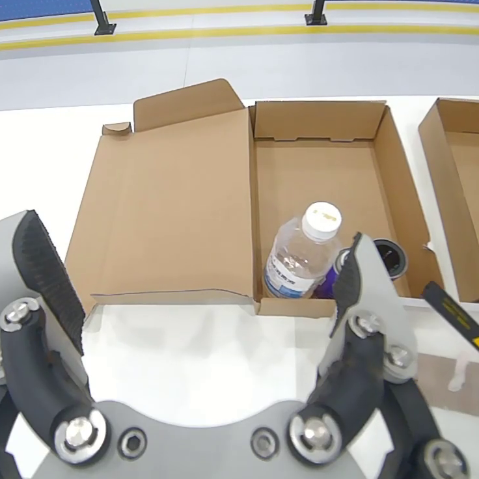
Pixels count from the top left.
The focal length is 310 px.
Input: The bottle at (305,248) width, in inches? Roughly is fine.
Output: About 2 in
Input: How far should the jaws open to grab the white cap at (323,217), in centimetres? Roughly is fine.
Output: About 3 cm
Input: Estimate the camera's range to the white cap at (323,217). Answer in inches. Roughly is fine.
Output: About 10 in
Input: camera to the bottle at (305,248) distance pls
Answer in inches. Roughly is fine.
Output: About 11 in
